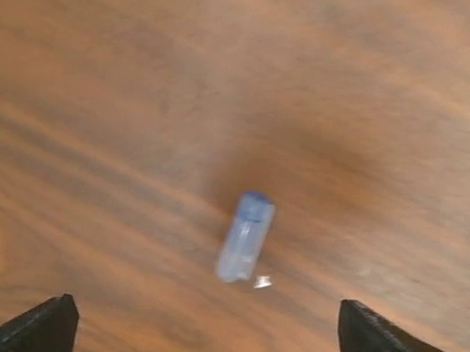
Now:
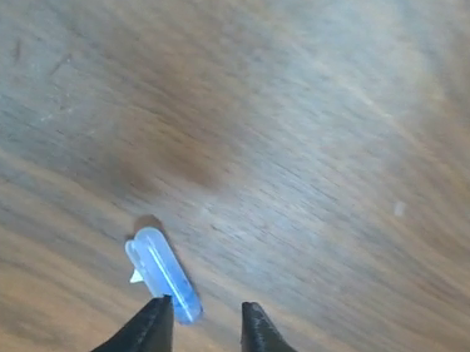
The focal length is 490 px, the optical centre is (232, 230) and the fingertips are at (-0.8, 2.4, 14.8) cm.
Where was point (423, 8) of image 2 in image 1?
out of view
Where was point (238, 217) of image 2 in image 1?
[344, 222]
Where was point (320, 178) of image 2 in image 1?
[413, 179]
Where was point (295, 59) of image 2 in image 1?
[376, 78]
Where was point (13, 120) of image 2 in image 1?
[160, 157]
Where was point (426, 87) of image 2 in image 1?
out of view
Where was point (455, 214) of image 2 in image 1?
out of view
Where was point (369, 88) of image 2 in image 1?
[448, 91]
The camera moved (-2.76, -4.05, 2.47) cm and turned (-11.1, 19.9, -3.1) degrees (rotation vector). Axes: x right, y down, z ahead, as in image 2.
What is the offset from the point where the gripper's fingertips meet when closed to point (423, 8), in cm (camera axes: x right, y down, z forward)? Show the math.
Match in image 1: out of view, so can't triangulate
Estimated depth ≈ 16.4 cm
Right of the camera = (x - centre x) × depth / focal length = (423 - 232) × 16.4 / 490 = 6.4 cm
Down from the camera = (y - centre y) × depth / focal length = (8 - 230) × 16.4 / 490 = -7.4 cm
From the fingertips = (right, down, depth) - fingertips = (6.4, -7.4, 16.4) - (-0.8, 2.4, 14.8) = (7.2, -9.8, 1.6) cm
Is that point where the fingertips would close? no
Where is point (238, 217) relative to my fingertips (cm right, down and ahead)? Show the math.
Match in image 1: (344, 222)
Lens distortion: small
Corrected for the turn = (344, 222) rotated by (11.1, -19.9, 3.1) degrees = (175, 127)
Parallax in y = 127 - 217 = -90 px
Pixels from centre = 127 - 230 = -103 px
Depth = (focal length × move down - pixels from centre × move ahead) / parallax = (490 × (-4.05) - (-103) × 2.47) / (-90) = (-1984.5 - (-254.41)) / (-90) = -1730.09 / (-90) = 19.2 cm
Right of the camera = (x - centre x) × depth / focal length = (238 - 232) × 19.2 / 490 = 0.2 cm
Down from the camera = (y - centre y) × depth / focal length = (217 - 230) × 19.2 / 490 = -0.5 cm
From the fingertips = (right, down, depth) - fingertips = (0.2, -0.5, 19.2) - (-0.8, 2.4, 14.8) = (1.0, -2.9, 4.4) cm
Is that point where the fingertips would close? no
